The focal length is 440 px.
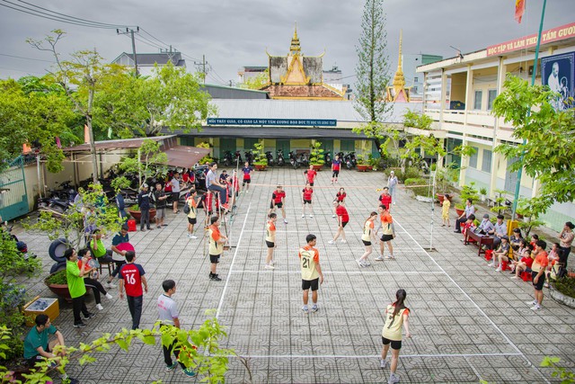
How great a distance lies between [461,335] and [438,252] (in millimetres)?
5457

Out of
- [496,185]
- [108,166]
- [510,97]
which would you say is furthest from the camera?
[108,166]

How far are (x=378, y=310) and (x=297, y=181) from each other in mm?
17814

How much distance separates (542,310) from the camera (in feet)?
33.0

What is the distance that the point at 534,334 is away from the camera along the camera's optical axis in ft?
29.3

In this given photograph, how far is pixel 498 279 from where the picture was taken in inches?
467

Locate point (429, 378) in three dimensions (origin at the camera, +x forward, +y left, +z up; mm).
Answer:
(7473, -2409, -3147)

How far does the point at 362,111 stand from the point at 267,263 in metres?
23.6

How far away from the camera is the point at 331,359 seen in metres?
7.98

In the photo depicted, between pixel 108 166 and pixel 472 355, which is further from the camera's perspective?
pixel 108 166

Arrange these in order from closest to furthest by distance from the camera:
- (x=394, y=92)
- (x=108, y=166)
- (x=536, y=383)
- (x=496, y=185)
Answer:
(x=536, y=383) → (x=496, y=185) → (x=108, y=166) → (x=394, y=92)

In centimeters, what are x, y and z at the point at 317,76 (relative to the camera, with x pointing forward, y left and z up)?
(4862, -331, 1266)

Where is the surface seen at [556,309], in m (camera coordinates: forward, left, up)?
(10.10, -6.15, -2.69)

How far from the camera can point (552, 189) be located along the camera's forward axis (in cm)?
881

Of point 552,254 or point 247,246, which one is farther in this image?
point 247,246

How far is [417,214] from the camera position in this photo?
1919 centimetres

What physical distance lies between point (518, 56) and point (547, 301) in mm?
12929

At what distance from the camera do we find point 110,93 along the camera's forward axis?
22.5 metres

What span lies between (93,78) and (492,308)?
51.7 ft

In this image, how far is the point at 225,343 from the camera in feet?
27.8

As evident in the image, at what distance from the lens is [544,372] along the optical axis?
7641 millimetres

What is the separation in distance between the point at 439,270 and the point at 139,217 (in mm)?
10779

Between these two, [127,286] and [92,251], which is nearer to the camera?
[127,286]
